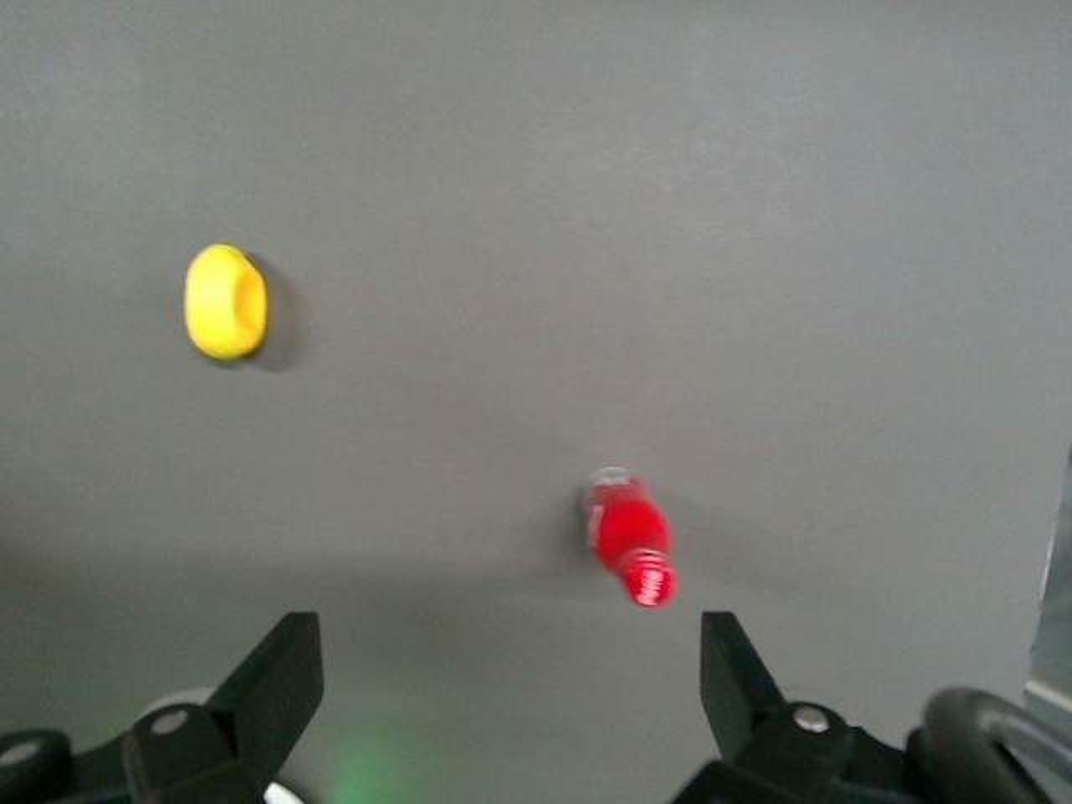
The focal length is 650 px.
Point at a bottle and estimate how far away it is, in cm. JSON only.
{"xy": [630, 538], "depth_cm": 38.2}
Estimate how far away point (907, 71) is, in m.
0.505
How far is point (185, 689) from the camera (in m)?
0.538
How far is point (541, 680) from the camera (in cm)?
54.7
